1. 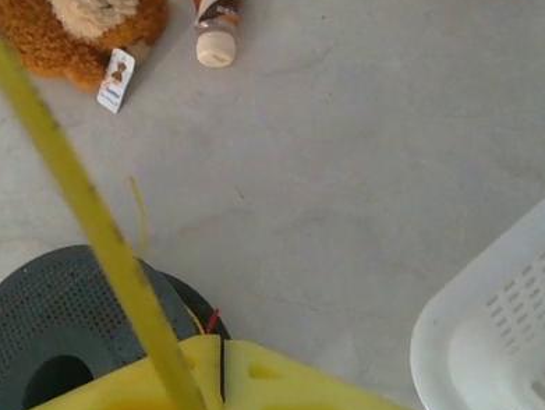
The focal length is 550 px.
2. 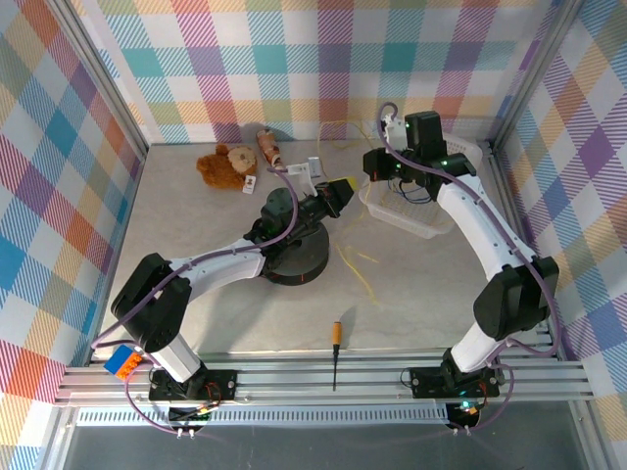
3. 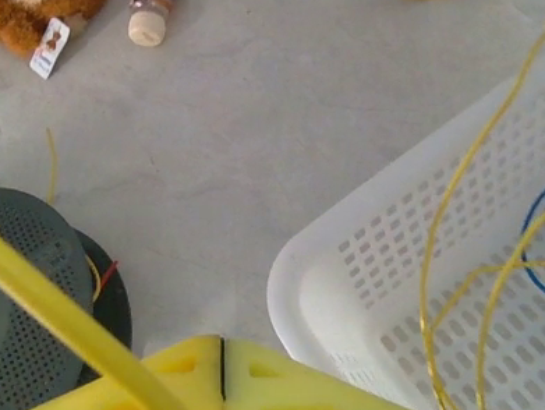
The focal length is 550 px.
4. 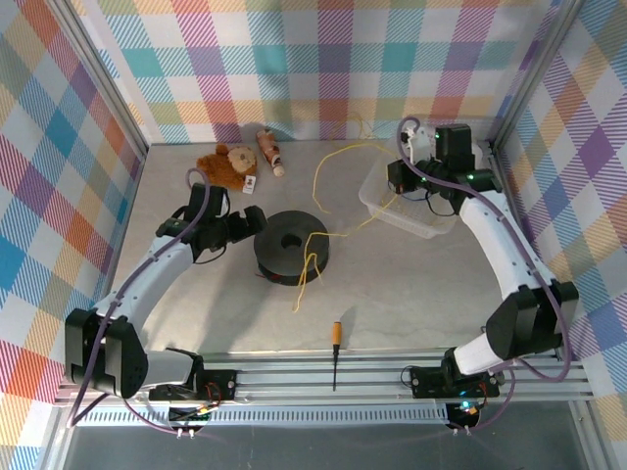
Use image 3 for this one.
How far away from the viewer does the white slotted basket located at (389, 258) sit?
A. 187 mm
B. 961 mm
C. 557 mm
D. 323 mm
D. 323 mm
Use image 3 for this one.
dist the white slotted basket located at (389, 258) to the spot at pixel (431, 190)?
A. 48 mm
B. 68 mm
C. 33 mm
A. 48 mm
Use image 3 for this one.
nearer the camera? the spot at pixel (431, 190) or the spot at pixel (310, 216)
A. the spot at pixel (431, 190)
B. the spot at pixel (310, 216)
A. the spot at pixel (431, 190)
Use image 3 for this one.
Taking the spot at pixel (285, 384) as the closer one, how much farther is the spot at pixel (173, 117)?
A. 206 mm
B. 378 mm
B. 378 mm
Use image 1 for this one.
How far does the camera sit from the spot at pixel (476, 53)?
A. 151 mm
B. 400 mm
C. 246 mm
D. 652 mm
B. 400 mm
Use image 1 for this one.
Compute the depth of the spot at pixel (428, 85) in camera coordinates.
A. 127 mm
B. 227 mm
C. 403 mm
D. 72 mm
C. 403 mm
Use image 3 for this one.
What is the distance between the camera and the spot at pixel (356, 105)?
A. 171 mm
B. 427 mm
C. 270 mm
B. 427 mm
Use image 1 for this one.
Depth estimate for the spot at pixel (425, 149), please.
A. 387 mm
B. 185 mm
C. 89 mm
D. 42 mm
A. 387 mm
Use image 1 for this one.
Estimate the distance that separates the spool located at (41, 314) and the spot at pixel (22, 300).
20 mm
